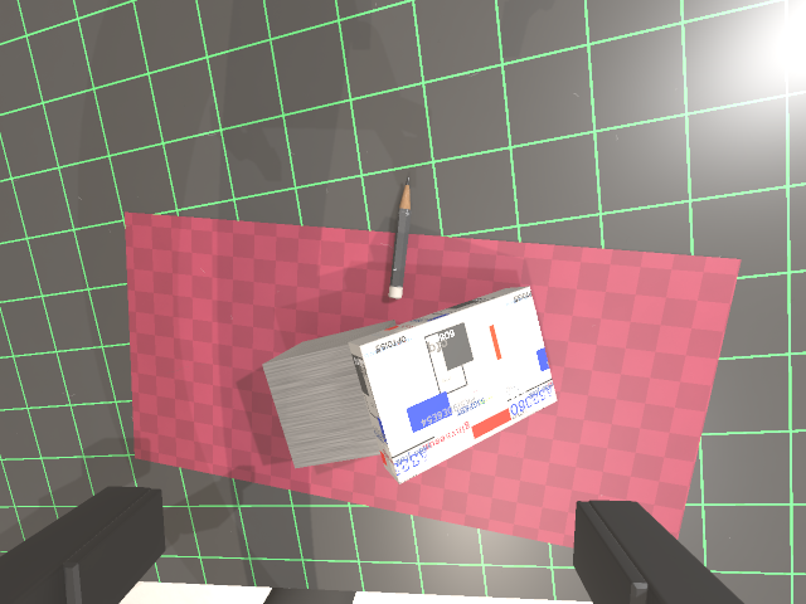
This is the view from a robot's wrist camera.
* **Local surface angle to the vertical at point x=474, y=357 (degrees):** 55 deg
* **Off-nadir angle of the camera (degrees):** 13 deg
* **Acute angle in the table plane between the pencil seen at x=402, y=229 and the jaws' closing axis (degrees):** 84 deg
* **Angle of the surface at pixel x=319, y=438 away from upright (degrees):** 90 deg
